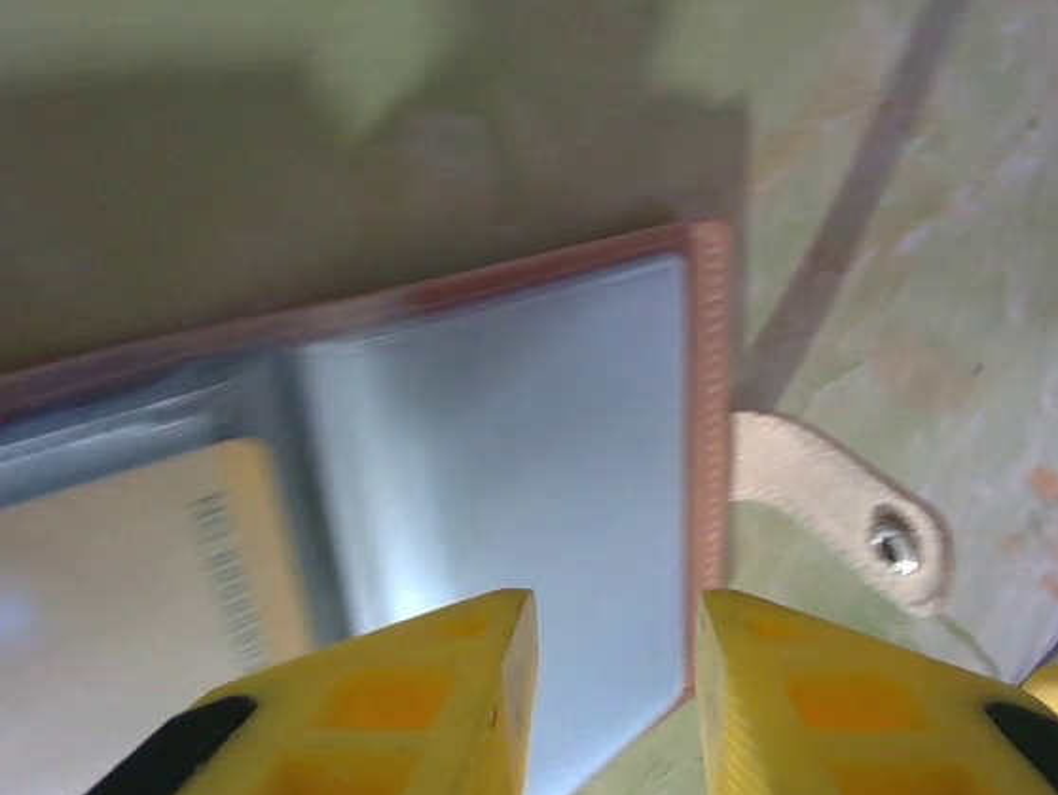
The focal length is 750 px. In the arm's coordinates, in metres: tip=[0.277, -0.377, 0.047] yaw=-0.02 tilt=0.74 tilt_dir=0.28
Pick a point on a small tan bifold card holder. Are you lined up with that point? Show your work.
Small tan bifold card holder: at (512, 424)
Going straight down, the gripper lands at: (526, 516)
Offset right in the image ≈ -0.001 m
Offset up in the image ≈ 0.015 m
Image right, in the arm's axes = (cos(yaw), sin(yaw)) = (cos(-0.02), sin(-0.02)) = (1.000, -0.020)
Image up, in the arm's axes = (-sin(yaw), cos(yaw)) = (0.020, 1.000)
Move = offset right × image right + offset up × image up = -0.001 × (1.000, -0.020) + 0.015 × (0.020, 1.000) = (-0.001, 0.015) m
Goal = tip + move = (0.277, -0.377) + (-0.001, 0.015) = (0.276, -0.362) m
Distance to move = √((-0.001)² + 0.015²) = 0.015 m
Lined up (within 0.02 m)? 0.015 < 0.02, so yes
